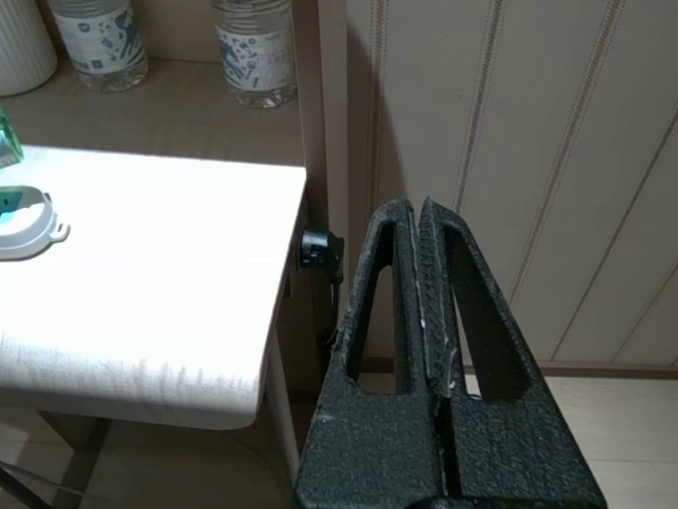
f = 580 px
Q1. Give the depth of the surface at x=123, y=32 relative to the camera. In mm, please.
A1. Roughly 520 mm.

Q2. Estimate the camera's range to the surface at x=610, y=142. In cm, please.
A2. About 63.0 cm.

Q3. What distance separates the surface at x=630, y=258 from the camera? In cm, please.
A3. Estimated at 76.0 cm.

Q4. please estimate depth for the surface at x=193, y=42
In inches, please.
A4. Roughly 22.6 in from the viewpoint.

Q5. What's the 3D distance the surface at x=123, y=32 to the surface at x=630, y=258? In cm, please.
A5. It's about 66.3 cm.

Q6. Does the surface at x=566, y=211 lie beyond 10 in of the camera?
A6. yes

